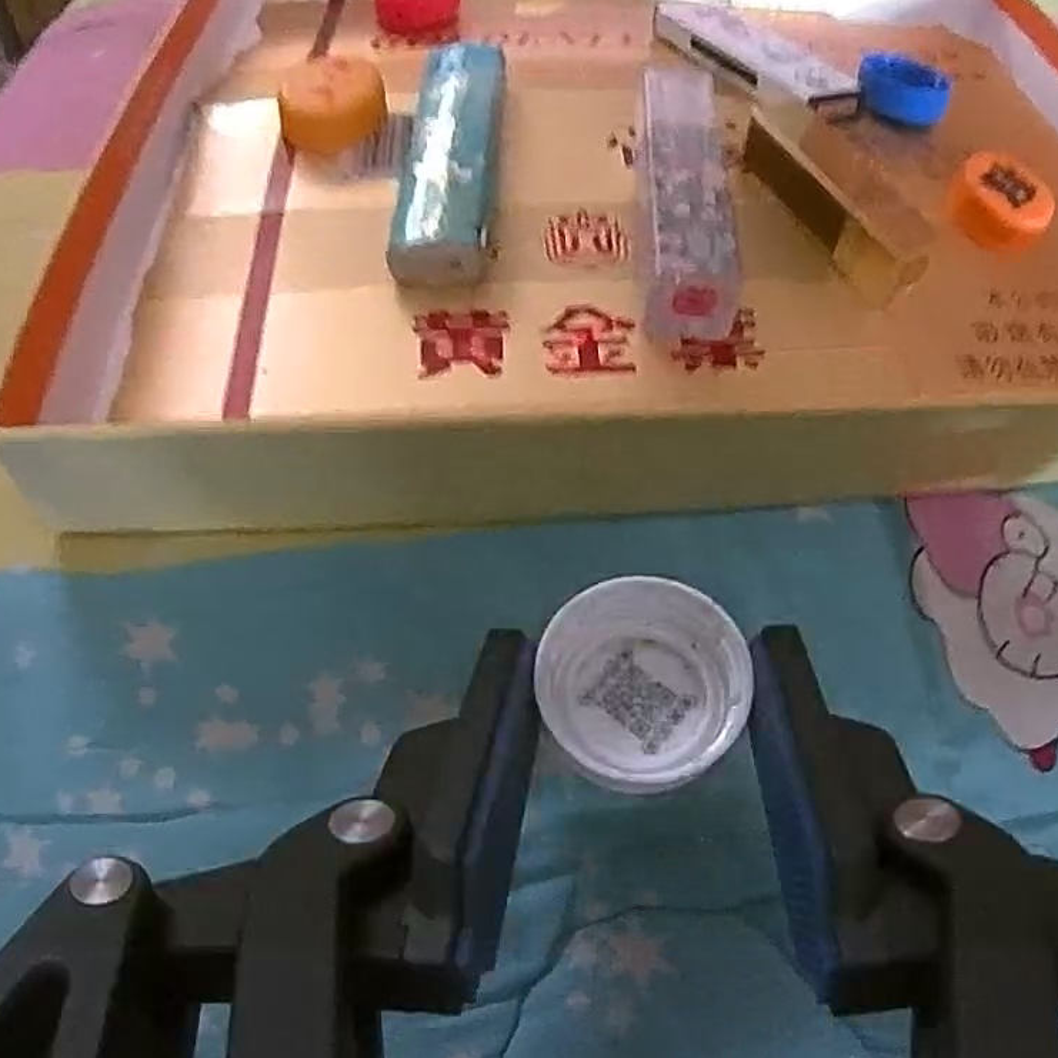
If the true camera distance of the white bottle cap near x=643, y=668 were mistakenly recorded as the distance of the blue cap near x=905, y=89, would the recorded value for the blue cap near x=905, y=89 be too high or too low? Too low
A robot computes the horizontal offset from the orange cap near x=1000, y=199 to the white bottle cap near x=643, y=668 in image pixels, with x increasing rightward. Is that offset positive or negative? Negative
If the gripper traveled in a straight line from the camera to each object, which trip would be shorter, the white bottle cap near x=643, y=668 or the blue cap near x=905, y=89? The white bottle cap
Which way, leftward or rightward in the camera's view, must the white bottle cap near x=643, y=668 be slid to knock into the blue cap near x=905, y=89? Rightward
